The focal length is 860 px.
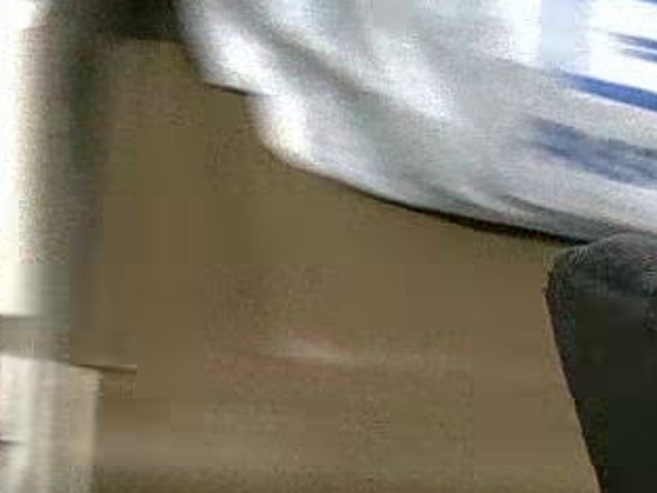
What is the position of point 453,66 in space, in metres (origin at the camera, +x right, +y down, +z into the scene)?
(0.041, -0.060, 0.294)

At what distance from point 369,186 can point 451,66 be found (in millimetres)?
59

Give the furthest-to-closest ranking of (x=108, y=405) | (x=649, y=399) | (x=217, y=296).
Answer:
(x=217, y=296) → (x=108, y=405) → (x=649, y=399)

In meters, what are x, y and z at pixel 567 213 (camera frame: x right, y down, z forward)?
(0.083, -0.012, 0.319)

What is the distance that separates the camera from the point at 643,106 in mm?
295

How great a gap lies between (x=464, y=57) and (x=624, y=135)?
0.193 ft

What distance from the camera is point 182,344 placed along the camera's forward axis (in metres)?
0.273

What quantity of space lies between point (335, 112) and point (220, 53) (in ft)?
0.228

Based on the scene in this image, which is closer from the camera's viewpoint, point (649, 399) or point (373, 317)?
point (649, 399)

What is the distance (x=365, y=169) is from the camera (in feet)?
1.076

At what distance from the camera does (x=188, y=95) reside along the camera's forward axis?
1.180 feet

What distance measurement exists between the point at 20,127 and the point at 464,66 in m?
0.165

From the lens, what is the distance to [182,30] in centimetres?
37.4

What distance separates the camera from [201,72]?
37.0 centimetres

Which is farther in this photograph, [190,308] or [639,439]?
[190,308]

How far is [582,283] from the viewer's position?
101 mm

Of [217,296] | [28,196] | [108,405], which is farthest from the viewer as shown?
[28,196]

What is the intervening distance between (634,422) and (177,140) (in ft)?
0.897

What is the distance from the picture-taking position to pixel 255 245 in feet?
1.001

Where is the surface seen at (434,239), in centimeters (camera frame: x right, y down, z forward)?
(3.8, -0.3, 32.1)

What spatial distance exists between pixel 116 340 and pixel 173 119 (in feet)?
0.374

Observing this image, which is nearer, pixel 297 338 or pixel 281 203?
pixel 297 338

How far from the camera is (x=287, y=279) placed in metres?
0.296
